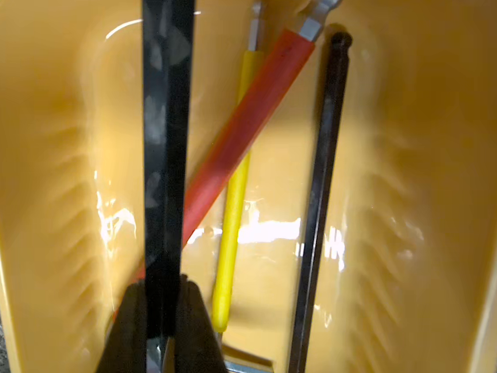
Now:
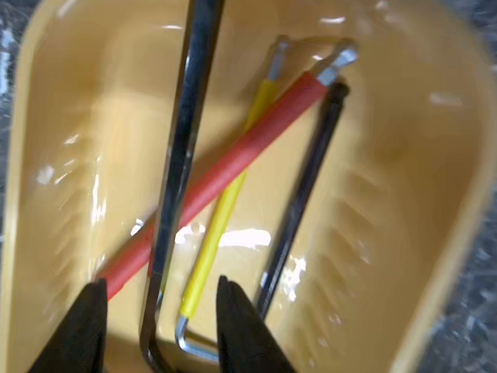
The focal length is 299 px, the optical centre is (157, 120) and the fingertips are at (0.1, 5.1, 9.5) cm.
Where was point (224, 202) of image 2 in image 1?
[232, 196]
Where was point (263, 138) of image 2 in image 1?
[256, 119]
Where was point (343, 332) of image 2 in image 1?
[405, 335]
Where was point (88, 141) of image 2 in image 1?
[80, 159]
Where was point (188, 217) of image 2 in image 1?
[195, 222]
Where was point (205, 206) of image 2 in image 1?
[212, 205]
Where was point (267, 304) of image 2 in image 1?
[309, 307]
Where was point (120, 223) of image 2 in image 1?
[132, 237]
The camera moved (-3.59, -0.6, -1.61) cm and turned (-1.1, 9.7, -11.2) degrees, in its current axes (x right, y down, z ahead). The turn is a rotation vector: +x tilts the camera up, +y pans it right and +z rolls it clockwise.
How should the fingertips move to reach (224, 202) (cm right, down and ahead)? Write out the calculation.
In image 1: (232, 196)
Lens distortion: small
With the camera's turn undone = (232, 196) rotated by (1.1, -9.7, 11.2) degrees = (165, 196)
Shift in x = 165 - 224 = -59 px
Pixels from centre = 165 - 157 = 8 px
Depth = (focal length · move right - pixels from centre · move ahead) / shift = (299 · (-3.59) - 8 · (-1.61)) / (-59) = (-1073.41 - (-12.88)) / (-59) = -1060.53 / (-59) = 18.0 cm
Right of the camera ≈ 4.1 cm
Down from the camera ≈ 4.6 cm
From the fingertips = (right, down, depth) - fingertips = (4.1, 4.6, 18.0) - (0.1, 5.1, 9.5) = (4.0, -0.5, 8.5) cm
Would the fingertips close on that exact spot? no
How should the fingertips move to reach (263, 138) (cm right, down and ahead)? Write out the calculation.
In image 1: (256, 119)
Lens distortion: small
With the camera's turn undone = (256, 119) rotated by (1.1, -9.7, 11.2) degrees = (202, 127)
Shift in x = 202 - 263 = -61 px
Pixels from centre = 202 - 157 = 45 px
Depth = (focal length · move right - pixels from centre · move ahead) / shift = (299 · (-3.59) - 45 · (-1.61)) / (-61) = (-1073.41 - (-72.45)) / (-61) = -1000.96 / (-61) = 16.4 cm
Right of the camera = (x - centre x) · depth / focal length = (263 - 157) · 16.4 / 299 = 5.8 cm
Down from the camera = (y - centre y) · depth / focal length = (138 - 120) · 16.4 / 299 = 1.0 cm
From the fingertips = (right, down, depth) - fingertips = (5.8, 1.0, 16.4) - (0.1, 5.1, 9.5) = (5.7, -4.1, 6.9) cm
Would the fingertips close on that exact spot? no
